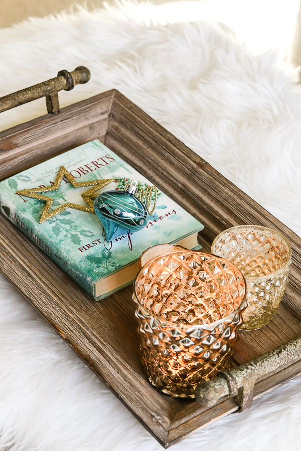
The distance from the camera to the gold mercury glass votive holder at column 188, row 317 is 32.4 in.
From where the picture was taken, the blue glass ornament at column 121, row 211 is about 33.2 in away.
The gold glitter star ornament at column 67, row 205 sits 35.9 in from the camera.
